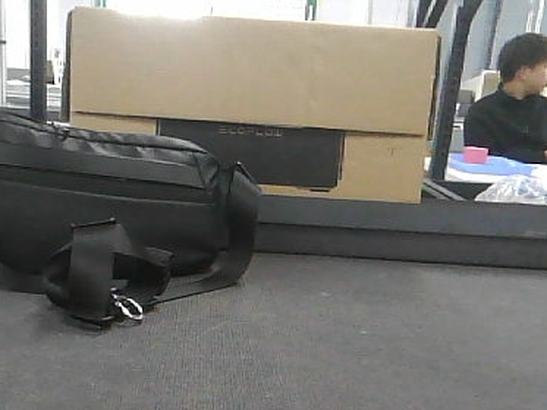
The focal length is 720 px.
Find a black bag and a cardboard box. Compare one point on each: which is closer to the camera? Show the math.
Black bag: at (94, 233), depth ≈ 65.9 cm
Cardboard box: at (323, 106), depth ≈ 89.0 cm
Comparison: 65.9 < 89.0
Closer to the camera: black bag
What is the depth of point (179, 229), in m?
0.783
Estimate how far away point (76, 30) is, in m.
0.890
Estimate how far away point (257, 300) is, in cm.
73.2
